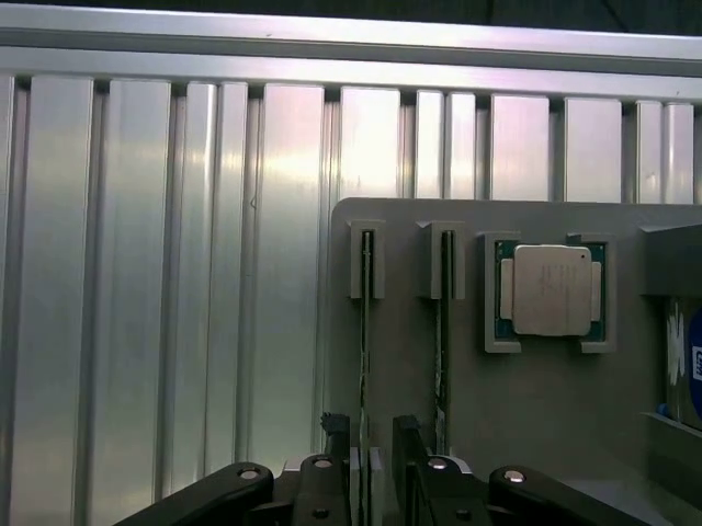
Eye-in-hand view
A straight line from the ribbed metal table @ (165, 274) to the grey holder @ (547, 429) would be 8 in long.
The processor @ (545, 289) appears at a camera distance of 8 in.
The image puts the ribbed metal table @ (165, 274) at a depth of 9 in.
Looking through the camera, the grey holder @ (547, 429) is about 8 in away.
The vector from the hard drive @ (684, 367) to the processor @ (545, 289) has a length of 3 in.
The scene depth at the spot at pixel (308, 239) is 9 in.
The distance between the lens and the hard drive @ (684, 367) is 8 in.
